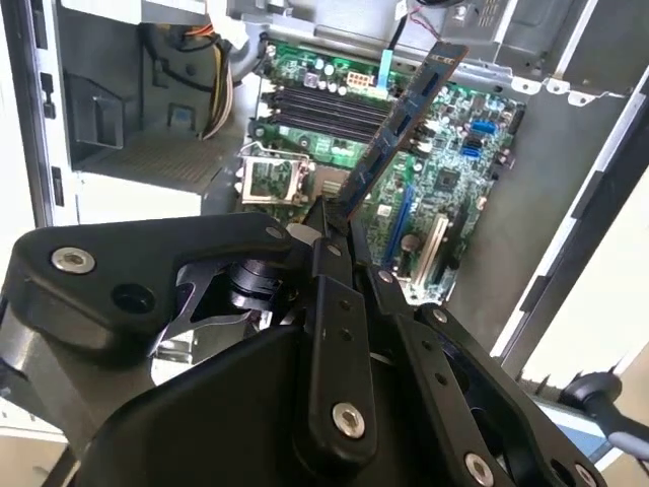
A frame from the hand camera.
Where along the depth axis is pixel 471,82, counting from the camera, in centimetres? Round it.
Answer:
Roughly 37 centimetres from the viewpoint.
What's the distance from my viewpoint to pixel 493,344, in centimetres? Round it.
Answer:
That's 32 centimetres.
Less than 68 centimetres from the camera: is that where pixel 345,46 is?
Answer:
Yes
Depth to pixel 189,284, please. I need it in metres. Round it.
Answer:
Looks like 0.09 metres.
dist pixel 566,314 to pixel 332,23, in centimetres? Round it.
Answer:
My estimate is 43 centimetres.
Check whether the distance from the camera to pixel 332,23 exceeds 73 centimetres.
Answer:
No
